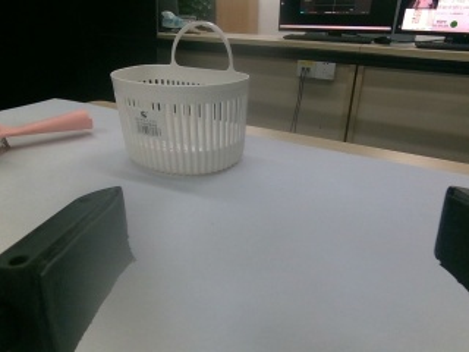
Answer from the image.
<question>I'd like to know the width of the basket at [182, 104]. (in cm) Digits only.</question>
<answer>14.4</answer>
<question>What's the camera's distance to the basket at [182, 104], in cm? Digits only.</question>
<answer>31.2</answer>
